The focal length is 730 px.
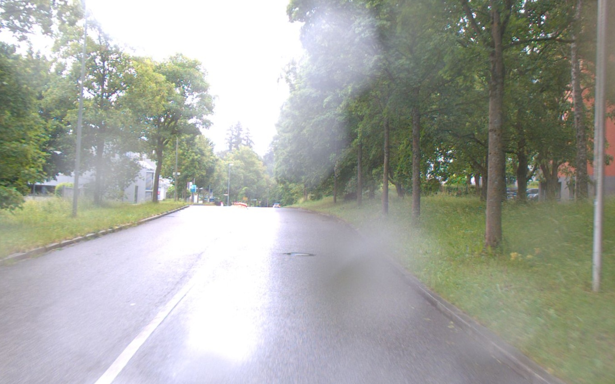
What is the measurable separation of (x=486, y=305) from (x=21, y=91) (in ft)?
54.0

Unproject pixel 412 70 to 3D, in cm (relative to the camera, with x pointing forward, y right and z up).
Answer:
(2523, 362, 401)

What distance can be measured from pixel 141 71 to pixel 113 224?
1866 centimetres

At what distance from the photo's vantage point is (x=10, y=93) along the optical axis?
67.3 ft

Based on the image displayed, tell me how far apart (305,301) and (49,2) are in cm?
1305

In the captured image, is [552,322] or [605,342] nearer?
[605,342]

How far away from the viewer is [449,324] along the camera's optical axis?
8.15 m

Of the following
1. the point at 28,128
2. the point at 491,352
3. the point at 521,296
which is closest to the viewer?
the point at 491,352

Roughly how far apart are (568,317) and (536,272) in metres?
3.54

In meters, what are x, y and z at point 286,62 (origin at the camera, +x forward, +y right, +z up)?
(64.36, -1.85, 10.94)

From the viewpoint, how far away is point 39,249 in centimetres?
1591

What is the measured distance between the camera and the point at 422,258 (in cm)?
1370

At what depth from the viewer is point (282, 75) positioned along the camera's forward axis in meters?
65.0

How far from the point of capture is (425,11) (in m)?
16.5

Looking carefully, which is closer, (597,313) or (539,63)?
(597,313)

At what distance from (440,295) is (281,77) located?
56.8 m

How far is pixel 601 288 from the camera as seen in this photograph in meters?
9.10

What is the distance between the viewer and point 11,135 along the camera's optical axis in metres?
20.7

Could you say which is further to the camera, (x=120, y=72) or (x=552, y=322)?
(x=120, y=72)

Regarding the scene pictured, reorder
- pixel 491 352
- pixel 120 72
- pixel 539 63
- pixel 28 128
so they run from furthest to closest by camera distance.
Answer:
1. pixel 120 72
2. pixel 539 63
3. pixel 28 128
4. pixel 491 352

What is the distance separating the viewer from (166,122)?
51.7m

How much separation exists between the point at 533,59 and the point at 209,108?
2766 centimetres

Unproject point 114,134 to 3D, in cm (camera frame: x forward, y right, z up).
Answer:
(3831, -1019, 292)
